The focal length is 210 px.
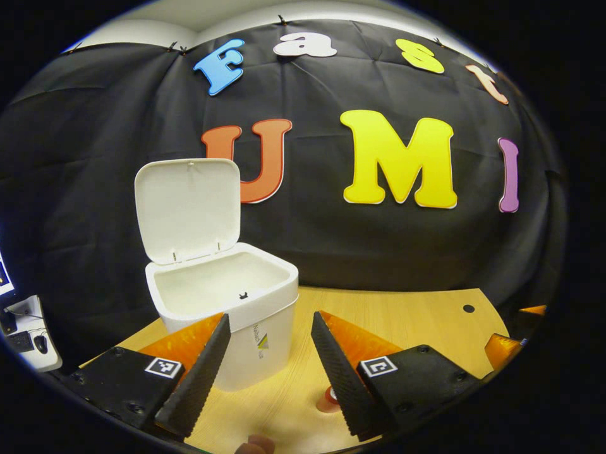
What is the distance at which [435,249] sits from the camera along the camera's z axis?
19.93 inches

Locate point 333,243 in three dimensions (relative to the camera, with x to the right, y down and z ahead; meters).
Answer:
(0.085, 0.051, 0.553)

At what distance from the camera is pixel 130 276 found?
545 mm

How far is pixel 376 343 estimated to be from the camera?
93mm

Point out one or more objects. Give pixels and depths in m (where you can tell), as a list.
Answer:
- white bin (261,335): 0.229 m
- pop can (326,400)

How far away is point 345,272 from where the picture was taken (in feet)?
1.960

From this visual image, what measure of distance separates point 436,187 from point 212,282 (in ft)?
1.961

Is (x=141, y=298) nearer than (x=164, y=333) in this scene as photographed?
No

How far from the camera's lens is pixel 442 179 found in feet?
1.477

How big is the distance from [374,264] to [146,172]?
599 millimetres

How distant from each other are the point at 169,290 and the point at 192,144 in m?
0.554

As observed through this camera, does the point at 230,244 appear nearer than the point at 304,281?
Yes

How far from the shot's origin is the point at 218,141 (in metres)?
0.547

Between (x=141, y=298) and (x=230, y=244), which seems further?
(x=141, y=298)

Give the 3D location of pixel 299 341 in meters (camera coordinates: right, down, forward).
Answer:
(0.002, 0.317, 0.419)

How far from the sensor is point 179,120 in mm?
546

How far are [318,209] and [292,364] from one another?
439 millimetres

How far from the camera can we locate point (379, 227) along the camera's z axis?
518 mm
